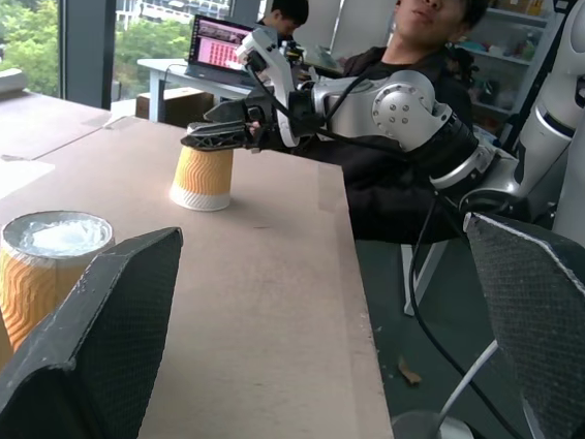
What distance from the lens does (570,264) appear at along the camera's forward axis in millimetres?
69

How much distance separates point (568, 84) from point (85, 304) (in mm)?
365

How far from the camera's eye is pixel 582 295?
64mm

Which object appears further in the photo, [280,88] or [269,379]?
[280,88]

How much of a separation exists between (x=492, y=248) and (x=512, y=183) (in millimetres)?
324

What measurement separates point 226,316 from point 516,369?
256 mm

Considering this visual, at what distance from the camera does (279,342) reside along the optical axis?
0.981ft

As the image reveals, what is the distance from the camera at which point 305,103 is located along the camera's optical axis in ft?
1.251

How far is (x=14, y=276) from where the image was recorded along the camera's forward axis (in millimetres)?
198

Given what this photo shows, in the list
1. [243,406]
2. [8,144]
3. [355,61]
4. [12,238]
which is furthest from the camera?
[355,61]

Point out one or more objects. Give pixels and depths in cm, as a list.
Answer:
- seated person [432, 18]: 89.5 cm

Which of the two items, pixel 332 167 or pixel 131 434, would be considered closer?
pixel 131 434

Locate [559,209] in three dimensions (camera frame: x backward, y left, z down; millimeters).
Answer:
(-310, -203, -8)

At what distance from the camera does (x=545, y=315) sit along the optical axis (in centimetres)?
7.0

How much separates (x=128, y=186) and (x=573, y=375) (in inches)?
18.34

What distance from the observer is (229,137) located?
1.362ft

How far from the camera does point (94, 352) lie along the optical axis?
60 millimetres

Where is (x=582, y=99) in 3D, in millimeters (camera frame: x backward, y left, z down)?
(-302, -215, -89)
